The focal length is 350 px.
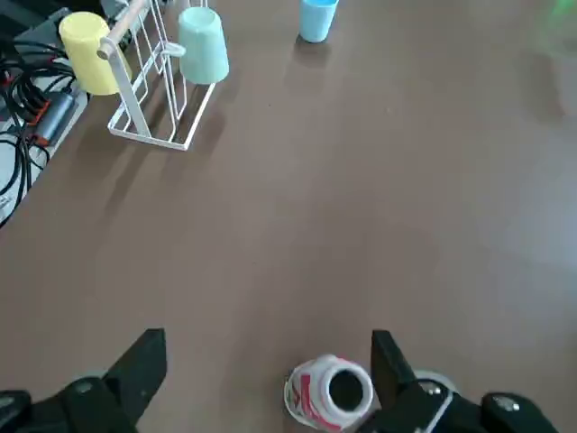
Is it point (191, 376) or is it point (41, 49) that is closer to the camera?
point (191, 376)

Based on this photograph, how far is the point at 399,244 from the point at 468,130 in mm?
290

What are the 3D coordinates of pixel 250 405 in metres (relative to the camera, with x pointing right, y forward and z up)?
(-0.048, 0.414, -0.219)

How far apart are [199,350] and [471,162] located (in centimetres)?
53.8

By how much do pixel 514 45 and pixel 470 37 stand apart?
0.102m

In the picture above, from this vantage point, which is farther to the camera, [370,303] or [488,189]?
[488,189]

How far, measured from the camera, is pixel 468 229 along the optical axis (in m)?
0.552

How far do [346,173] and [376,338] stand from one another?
45.6cm

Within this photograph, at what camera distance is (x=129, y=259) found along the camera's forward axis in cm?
48.0

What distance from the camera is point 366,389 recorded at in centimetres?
27.2

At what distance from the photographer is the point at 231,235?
0.510 m

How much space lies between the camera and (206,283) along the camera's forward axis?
475 mm

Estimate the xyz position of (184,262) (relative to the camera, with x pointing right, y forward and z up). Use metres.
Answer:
(-0.147, 0.485, -0.058)

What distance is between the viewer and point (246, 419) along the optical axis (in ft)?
1.337

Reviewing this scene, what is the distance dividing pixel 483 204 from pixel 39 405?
2.051 feet

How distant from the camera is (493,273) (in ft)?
1.710

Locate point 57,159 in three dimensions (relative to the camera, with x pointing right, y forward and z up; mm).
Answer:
(-363, 540, 97)

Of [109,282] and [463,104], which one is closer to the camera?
[109,282]

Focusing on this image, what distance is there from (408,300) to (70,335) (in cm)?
44.4

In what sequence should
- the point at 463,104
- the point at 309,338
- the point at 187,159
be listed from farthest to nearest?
the point at 463,104 > the point at 187,159 > the point at 309,338

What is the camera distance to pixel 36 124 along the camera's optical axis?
21.42 inches

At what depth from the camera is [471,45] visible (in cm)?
76.8

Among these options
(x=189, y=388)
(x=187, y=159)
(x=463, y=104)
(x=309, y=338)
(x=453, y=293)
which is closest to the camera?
(x=189, y=388)
